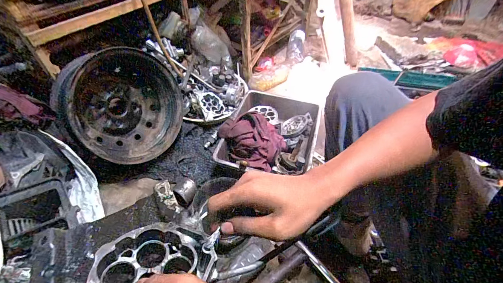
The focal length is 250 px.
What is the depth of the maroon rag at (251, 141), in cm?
82.5
